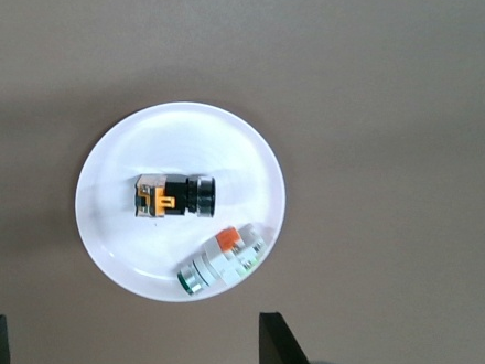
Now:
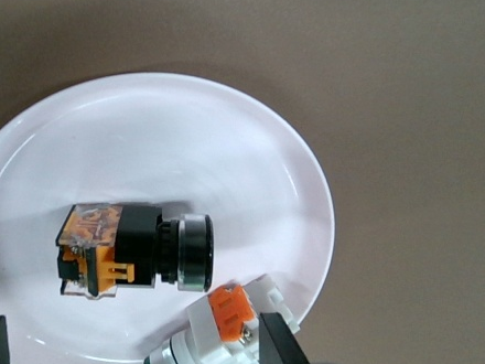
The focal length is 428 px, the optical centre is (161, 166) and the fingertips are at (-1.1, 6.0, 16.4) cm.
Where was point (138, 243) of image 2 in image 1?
[177, 186]
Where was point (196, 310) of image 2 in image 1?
[208, 243]
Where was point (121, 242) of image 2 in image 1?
[168, 186]
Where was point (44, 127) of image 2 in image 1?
[127, 131]
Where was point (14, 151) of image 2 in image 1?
[111, 143]
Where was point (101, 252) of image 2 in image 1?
[158, 191]
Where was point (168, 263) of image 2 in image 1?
[192, 198]
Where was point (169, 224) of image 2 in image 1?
[192, 181]
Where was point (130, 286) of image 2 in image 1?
[172, 212]
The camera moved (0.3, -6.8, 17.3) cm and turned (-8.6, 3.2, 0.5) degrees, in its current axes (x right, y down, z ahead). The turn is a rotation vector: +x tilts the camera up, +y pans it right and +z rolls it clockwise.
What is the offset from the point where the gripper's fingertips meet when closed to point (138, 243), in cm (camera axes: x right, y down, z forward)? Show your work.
In image 1: (177, 186)
Lens distortion: small
Without the rotation = (177, 186) rotated by (8.6, -3.2, -0.5) degrees = (153, 122)
Parallax in y = 122 - 243 = -121 px
Pixels from centre = 122 - 166 = -44 px
Depth = (focal length * move down - pixels from centre * move ahead) / parallax = (428 * (-6.8) - (-44) * 17.3) / (-121) = (-2910.4 - (-761.2)) / (-121) = -2149.2 / (-121) = 17.8 cm
Right of the camera = (x - centre x) * depth / focal length = (138 - 161) * 17.8 / 428 = -1.0 cm
Down from the camera = (y - centre y) * depth / focal length = (243 - 166) * 17.8 / 428 = 3.2 cm
From the fingertips = (right, down, depth) - fingertips = (-1.0, 3.2, 17.8) - (-1.1, 6.0, 16.4) = (0.1, -2.8, 1.4) cm
Is that point where the fingertips would close? no
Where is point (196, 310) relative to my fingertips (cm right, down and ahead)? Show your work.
In image 1: (208, 243)
Lens distortion: small
Without the rotation = (208, 243) rotated by (8.6, -3.2, -0.5) degrees = (184, 177)
Parallax in y = 177 - 310 = -133 px
Pixels from centre = 177 - 166 = 11 px
Depth = (focal length * move down - pixels from centre * move ahead) / parallax = (428 * (-6.8) - 11 * 17.3) / (-133) = (-2910.4 - 190.3) / (-133) = -3100.7 / (-133) = 23.3 cm
Right of the camera = (x - centre x) * depth / focal length = (196 - 161) * 23.3 / 428 = 1.9 cm
Down from the camera = (y - centre y) * depth / focal length = (310 - 166) * 23.3 / 428 = 7.8 cm
From the fingertips = (right, down, depth) - fingertips = (1.9, 7.8, 23.3) - (-1.1, 6.0, 16.4) = (3.0, 1.8, 6.9) cm
Is that point where the fingertips would close? no
